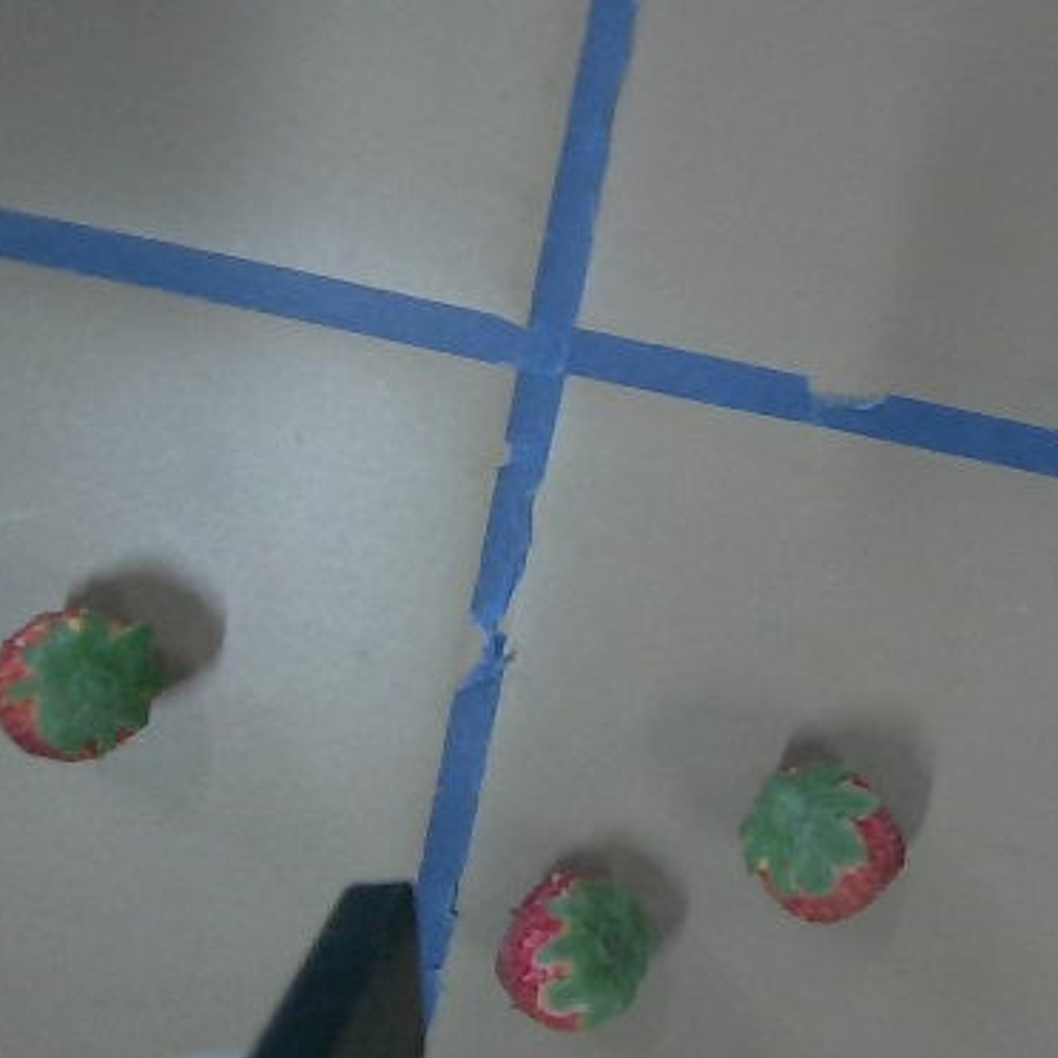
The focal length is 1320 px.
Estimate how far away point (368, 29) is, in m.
0.254
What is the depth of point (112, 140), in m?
0.259
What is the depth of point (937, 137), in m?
0.259
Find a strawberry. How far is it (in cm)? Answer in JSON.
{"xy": [72, 681], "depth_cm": 25.6}
